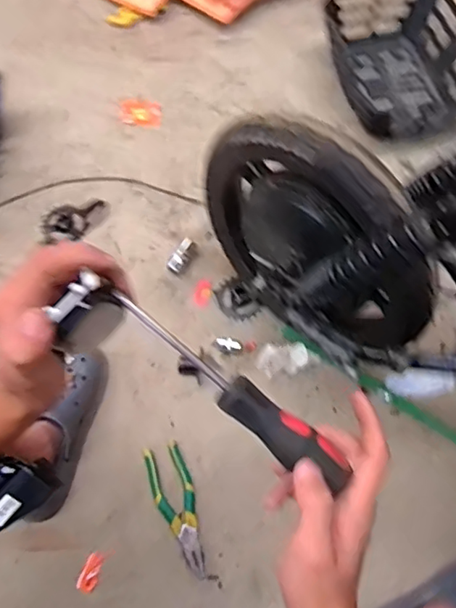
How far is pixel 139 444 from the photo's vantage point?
897mm

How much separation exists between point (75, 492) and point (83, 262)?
2.004 ft

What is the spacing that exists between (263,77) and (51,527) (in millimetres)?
969

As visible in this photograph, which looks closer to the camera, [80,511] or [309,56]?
[80,511]

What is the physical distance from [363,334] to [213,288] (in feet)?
1.013

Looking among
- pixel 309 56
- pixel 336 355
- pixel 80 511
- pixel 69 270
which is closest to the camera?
pixel 69 270

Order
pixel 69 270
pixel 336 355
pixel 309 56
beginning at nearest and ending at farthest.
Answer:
pixel 69 270 < pixel 336 355 < pixel 309 56

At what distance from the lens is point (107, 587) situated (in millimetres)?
812

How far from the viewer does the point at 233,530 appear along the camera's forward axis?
84.8cm

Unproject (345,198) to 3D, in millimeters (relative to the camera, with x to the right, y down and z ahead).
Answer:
(133, -119, 654)

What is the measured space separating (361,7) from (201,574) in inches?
45.01

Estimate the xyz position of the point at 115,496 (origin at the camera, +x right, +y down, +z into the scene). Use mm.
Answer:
(-173, 296, 860)

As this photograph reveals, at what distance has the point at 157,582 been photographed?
81.1 centimetres

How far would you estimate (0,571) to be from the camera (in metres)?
0.819

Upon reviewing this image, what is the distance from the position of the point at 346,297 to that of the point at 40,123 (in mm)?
751

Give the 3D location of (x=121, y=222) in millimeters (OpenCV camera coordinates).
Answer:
(-200, -152, 1075)

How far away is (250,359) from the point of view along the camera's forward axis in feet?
3.170

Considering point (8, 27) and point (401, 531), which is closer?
point (401, 531)

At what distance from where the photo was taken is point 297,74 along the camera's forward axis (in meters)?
1.224

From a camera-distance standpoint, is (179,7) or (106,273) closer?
(106,273)

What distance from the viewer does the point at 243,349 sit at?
96.6 cm

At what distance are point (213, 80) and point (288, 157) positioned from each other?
0.632 meters

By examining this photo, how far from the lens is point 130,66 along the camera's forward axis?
122.9 centimetres
